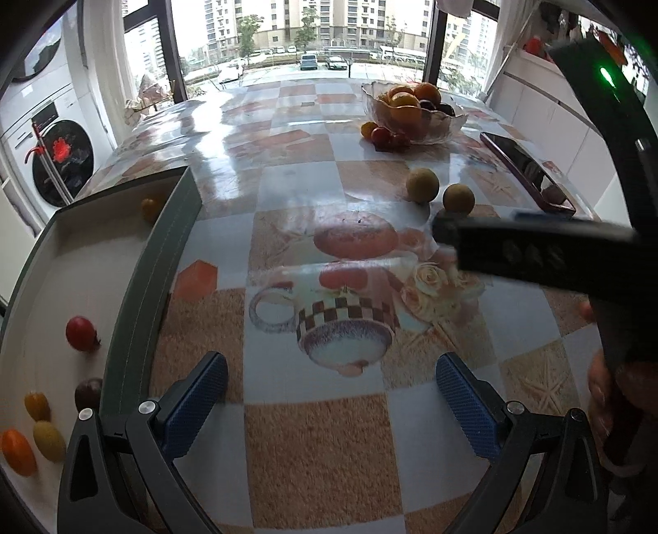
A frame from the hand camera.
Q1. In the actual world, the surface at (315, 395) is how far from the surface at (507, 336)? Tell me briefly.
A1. 11.0 cm or so.

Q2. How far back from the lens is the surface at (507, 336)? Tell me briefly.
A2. It's roughly 11.7 cm from the lens.

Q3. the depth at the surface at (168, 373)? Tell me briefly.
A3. It's about 10.4 cm away.

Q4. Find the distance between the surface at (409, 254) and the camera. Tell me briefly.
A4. I'd estimate 14.8 cm.

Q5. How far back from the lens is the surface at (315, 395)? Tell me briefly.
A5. The depth is 10.4 cm.

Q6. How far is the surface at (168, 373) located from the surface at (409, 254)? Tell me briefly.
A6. approx 15.2 cm

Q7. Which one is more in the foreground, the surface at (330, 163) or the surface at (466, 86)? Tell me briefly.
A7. The surface at (330, 163) is the nearer one.

